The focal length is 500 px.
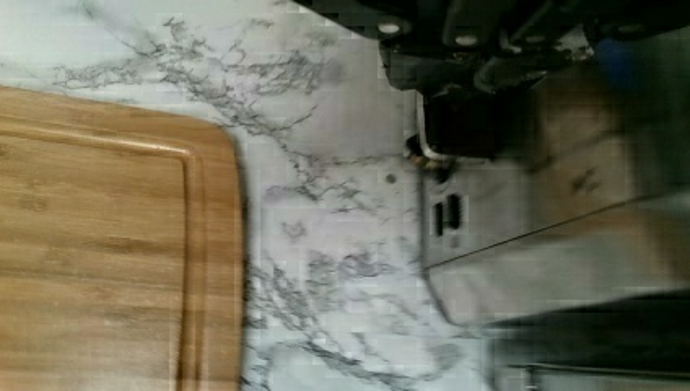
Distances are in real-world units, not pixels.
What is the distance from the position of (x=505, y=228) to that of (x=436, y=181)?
64mm

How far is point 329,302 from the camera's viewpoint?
25.9 centimetres

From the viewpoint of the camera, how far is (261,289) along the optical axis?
0.829 ft

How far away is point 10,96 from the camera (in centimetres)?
23.5

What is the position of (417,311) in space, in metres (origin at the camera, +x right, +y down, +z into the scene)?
(0.034, 0.065, 0.268)

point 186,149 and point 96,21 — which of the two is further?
point 96,21

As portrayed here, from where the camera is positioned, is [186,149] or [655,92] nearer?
[655,92]

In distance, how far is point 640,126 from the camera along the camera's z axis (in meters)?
0.135

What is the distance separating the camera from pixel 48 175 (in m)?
0.229

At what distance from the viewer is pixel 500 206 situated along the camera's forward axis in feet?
0.614

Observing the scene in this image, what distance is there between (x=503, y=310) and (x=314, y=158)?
5.20 inches

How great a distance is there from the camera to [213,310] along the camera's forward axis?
0.750 feet

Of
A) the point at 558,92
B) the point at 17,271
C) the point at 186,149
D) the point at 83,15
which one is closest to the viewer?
the point at 558,92

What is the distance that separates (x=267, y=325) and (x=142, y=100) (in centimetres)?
13.5

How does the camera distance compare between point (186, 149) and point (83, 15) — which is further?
point (83, 15)

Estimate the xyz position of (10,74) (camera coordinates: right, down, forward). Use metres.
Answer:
(-0.175, -0.059, 0.256)

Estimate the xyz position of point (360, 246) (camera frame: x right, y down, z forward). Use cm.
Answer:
(0.4, 3.0, 27.1)

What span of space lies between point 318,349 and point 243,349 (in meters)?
0.036

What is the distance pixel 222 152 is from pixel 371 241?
9.2 centimetres

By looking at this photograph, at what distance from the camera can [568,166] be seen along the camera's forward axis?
0.499 feet

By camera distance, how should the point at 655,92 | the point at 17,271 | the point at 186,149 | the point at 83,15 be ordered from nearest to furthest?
the point at 655,92, the point at 17,271, the point at 186,149, the point at 83,15

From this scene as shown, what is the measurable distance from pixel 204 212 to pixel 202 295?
3.9 centimetres

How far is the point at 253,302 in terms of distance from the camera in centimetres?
25.0
